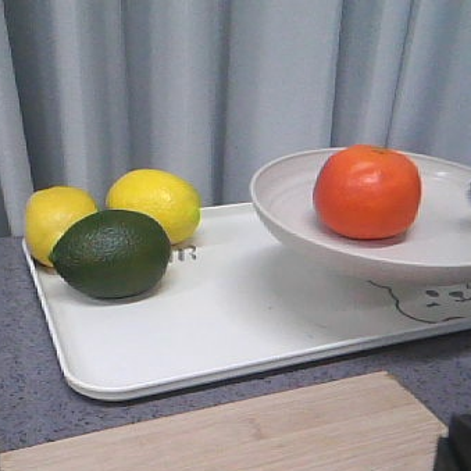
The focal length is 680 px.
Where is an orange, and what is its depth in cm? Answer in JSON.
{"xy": [368, 188], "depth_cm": 43.6}
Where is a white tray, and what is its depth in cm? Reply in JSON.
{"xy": [241, 306], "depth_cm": 50.1}
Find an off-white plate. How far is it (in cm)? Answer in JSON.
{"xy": [457, 242], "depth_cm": 46.8}
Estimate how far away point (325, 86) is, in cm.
68.4
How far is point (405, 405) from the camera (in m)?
0.378
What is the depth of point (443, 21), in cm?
71.2
